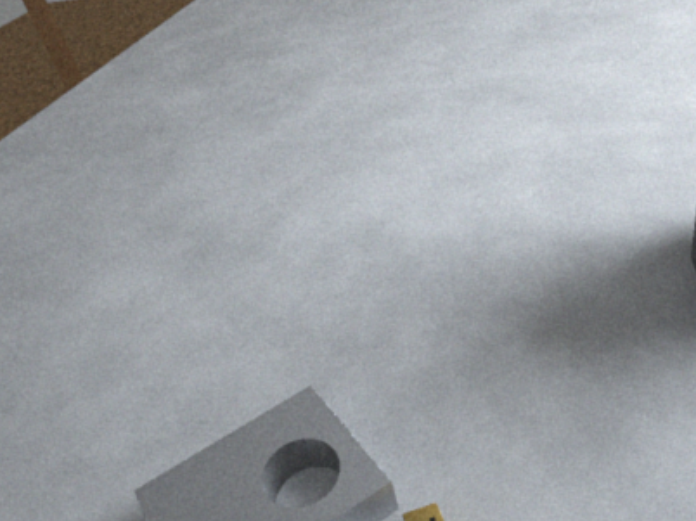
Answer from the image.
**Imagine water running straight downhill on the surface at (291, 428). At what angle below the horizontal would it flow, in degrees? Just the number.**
0

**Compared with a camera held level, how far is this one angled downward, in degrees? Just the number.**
36

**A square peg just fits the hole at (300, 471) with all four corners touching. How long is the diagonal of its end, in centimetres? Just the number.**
2.8

